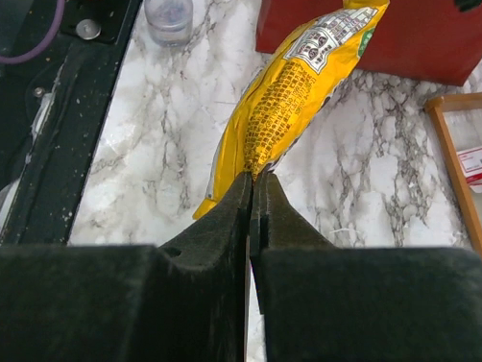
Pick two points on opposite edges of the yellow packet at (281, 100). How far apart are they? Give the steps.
Actual size ≈ 3.0 cm
Endpoints: (255, 79), (309, 122)
Size in the image = √((309 - 255)² + (122 - 79)²) = 69 px
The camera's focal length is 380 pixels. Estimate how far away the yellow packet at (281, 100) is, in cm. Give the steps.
Distance = focal length · actual size / size in the image = 380 · 3.0 / 69 = 16.5 cm
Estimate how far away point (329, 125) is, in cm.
51.1
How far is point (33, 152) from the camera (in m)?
0.421
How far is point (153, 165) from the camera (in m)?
0.444
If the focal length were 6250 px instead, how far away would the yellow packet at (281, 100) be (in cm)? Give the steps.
Distance = focal length · actual size / size in the image = 6250 · 3.0 / 69 = 271.7 cm
